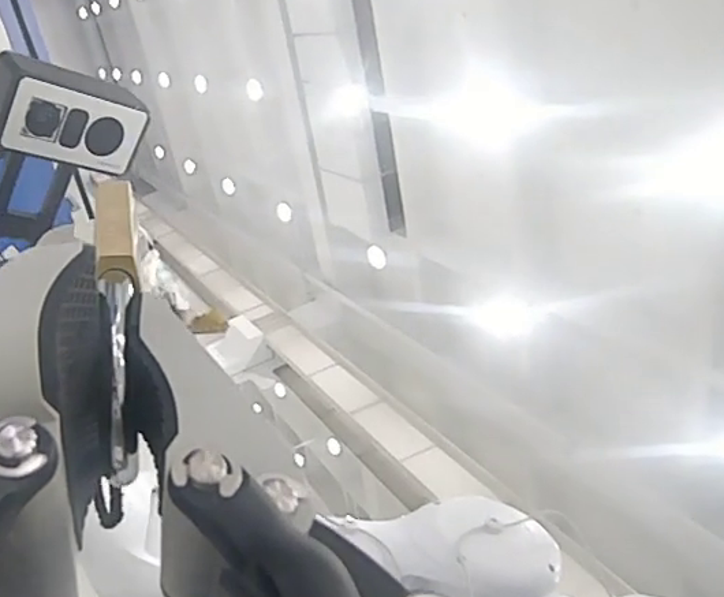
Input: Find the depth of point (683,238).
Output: 465.2 centimeters
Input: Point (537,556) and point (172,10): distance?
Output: 763.1 centimeters
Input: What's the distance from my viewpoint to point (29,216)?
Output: 28.9 centimeters
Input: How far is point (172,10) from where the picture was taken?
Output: 705.2 centimeters
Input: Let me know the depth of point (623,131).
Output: 462.5 centimeters
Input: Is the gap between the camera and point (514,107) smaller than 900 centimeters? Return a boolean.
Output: true
